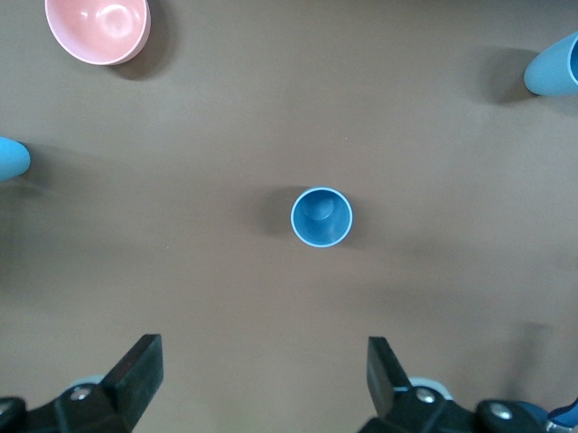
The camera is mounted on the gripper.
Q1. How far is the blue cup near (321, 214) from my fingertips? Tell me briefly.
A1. The gap between the jaw tips and the blue cup near (321, 214) is about 39.9 centimetres.

